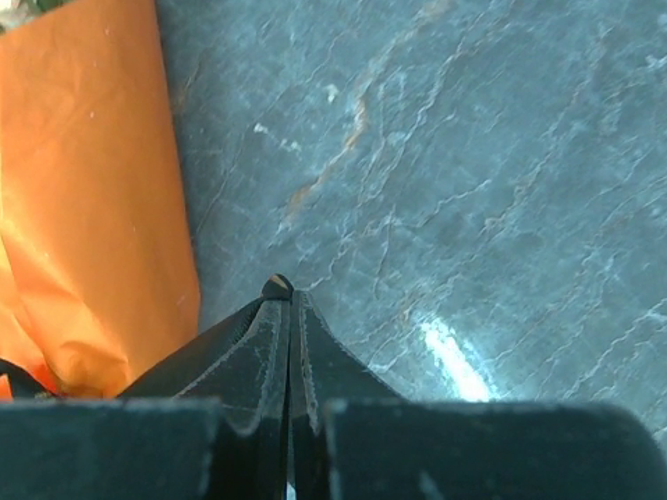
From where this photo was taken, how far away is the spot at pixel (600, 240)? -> approximately 11.6 inches
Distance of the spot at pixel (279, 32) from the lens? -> approximately 12.8 inches
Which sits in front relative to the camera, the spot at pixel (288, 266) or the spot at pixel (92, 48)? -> the spot at pixel (92, 48)
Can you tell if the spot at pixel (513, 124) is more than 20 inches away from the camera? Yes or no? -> no
